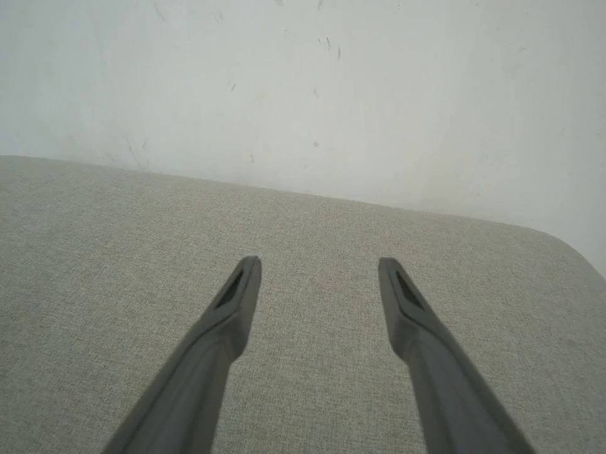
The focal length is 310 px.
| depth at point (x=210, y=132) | 61.0 centimetres. |
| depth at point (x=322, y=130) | 56.1 centimetres. |
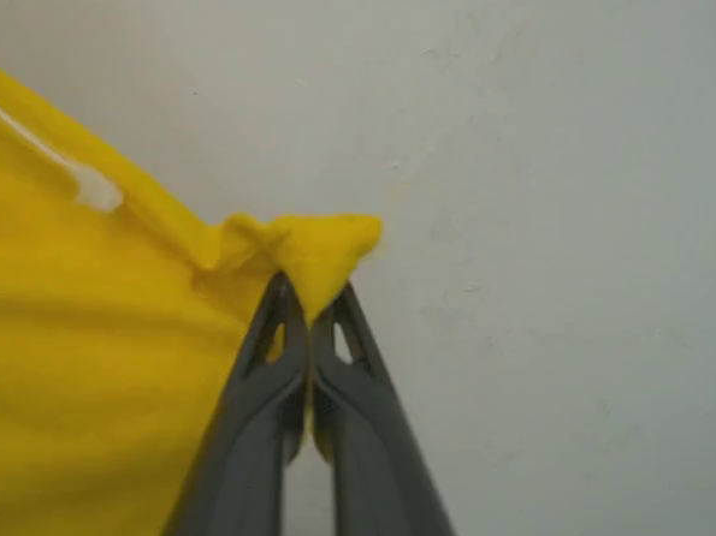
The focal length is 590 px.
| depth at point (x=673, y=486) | 43.6 centimetres. |
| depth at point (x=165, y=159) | 29.0 centimetres. |
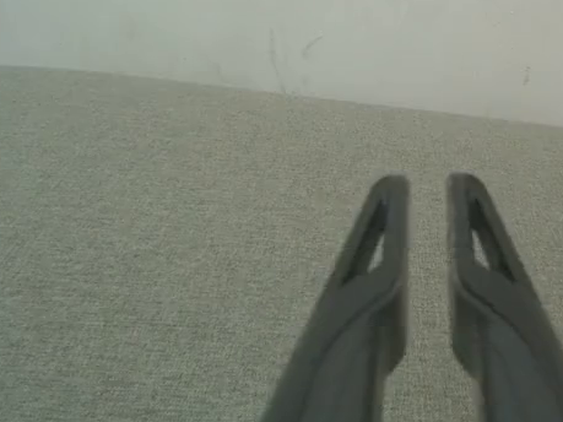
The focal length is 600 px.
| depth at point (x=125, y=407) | 25.5 centimetres. |
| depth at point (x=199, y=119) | 44.2 centimetres. |
